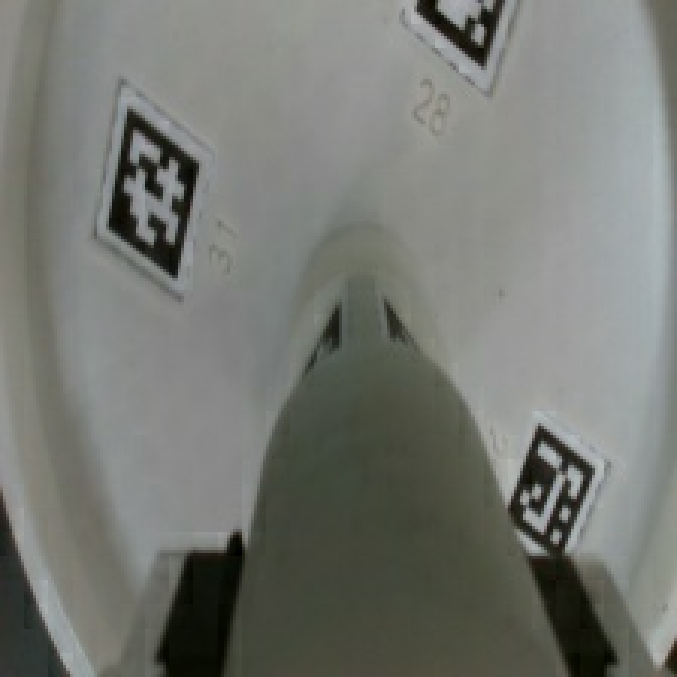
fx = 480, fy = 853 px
What distance separates the disc at pixel (x=273, y=152) from the camera? Measure in mm.
126 millimeters from the camera.

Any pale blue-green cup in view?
no

Any idea how far point (x=77, y=210) is from point (x=176, y=430)? Measure in mm.
Around 43 millimeters, point to point.

